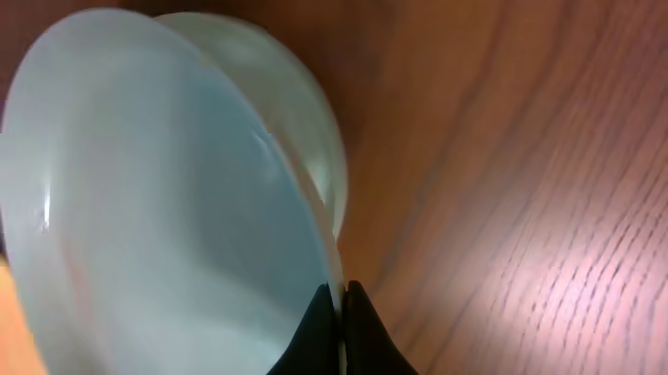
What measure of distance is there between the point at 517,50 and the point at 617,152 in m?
0.069

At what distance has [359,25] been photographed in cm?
18.3

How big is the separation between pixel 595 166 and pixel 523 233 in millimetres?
47

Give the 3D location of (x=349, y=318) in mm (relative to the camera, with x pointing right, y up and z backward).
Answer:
(4, -29, -73)

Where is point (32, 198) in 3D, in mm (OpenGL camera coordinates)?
(-124, -5, -139)

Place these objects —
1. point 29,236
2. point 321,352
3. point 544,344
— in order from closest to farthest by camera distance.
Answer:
point 321,352, point 29,236, point 544,344

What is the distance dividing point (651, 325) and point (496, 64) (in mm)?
153

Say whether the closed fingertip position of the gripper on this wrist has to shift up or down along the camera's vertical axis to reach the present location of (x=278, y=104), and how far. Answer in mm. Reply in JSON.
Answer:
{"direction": "up", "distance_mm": 76}

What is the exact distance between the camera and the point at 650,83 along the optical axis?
155 millimetres

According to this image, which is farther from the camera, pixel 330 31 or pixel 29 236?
pixel 330 31

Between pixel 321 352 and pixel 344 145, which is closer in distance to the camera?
pixel 321 352

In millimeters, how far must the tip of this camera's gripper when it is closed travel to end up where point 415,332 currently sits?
127

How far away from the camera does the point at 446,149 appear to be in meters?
0.181

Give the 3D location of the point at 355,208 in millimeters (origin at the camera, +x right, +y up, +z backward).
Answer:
(14, -13, -198)

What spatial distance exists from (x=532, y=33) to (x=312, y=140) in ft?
0.393

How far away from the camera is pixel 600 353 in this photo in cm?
17.6

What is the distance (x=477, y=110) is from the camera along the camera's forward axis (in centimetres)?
17.5

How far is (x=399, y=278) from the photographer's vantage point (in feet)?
0.647

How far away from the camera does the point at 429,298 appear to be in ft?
0.638

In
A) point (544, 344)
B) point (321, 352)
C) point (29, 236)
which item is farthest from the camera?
point (544, 344)

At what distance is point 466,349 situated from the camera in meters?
0.193

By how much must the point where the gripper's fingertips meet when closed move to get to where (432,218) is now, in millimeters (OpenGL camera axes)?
(57, 17, -93)

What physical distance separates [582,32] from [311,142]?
0.457ft

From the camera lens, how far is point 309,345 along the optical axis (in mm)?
62

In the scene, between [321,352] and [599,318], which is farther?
[599,318]

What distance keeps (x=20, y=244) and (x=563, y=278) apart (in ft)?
0.845

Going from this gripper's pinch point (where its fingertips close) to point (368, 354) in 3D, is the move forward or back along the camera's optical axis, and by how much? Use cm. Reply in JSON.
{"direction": "back", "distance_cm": 3.6}
